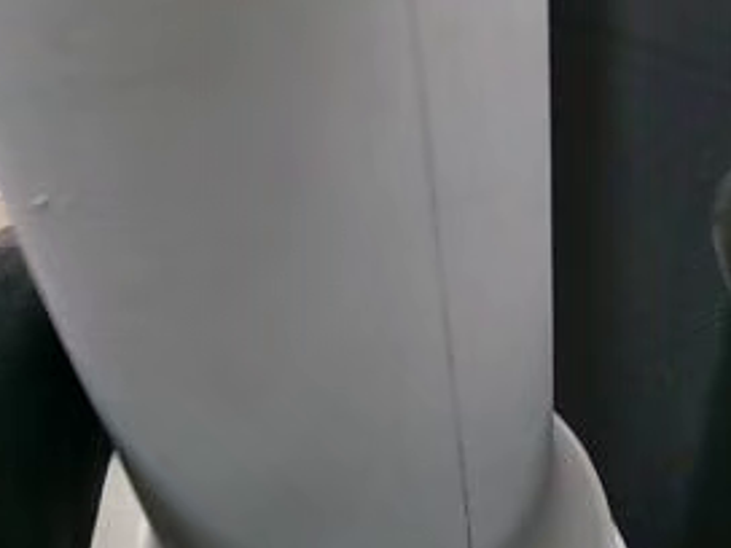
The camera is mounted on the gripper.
If I'm looking through this camera, how far away is point (501,339)? Measure in cm. Use a full sentence.
In this image, the depth of point (501,339) is roughly 6.8 centimeters.

Verify: point (670,6) has smaller depth from the camera than point (323,17). Answer yes or no.
No

Could you estimate how far point (270,401) is from the camera? Measure in cm. Use a full sentence.
Looking through the camera, point (270,401) is about 6.4 centimeters away.

How far apart, point to point, are point (501,339) and point (270,401)? Measure in cm. Use a full sentence.
Point (270,401) lies at a distance from point (501,339) of about 1.5 centimeters.

Estimate, in the real 3D scene, the distance from point (533,517) to point (670,6). Measure in cm. Use a full sentence.
In the real scene, point (533,517) and point (670,6) are separated by 25.7 centimeters, point to point.

Along the viewing direction, how far away is point (509,468)? Measure in cm. Use a full sentence.
Point (509,468) sits 7.5 centimeters from the camera.

